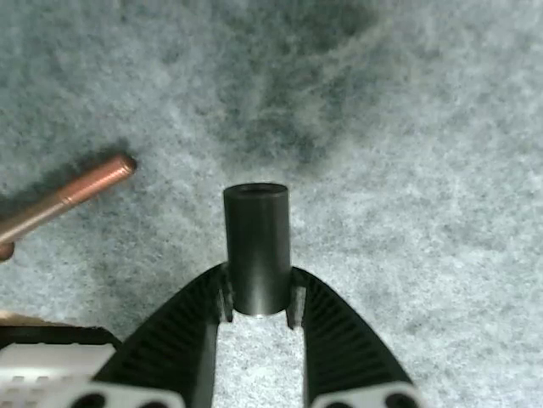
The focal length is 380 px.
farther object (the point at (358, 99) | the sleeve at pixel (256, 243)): point at (358, 99)
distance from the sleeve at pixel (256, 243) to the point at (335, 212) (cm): 5.5
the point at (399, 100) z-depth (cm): 14.0
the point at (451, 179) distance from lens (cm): 15.1
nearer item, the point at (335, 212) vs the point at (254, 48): point at (254, 48)
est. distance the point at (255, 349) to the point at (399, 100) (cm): 12.8
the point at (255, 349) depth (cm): 18.3
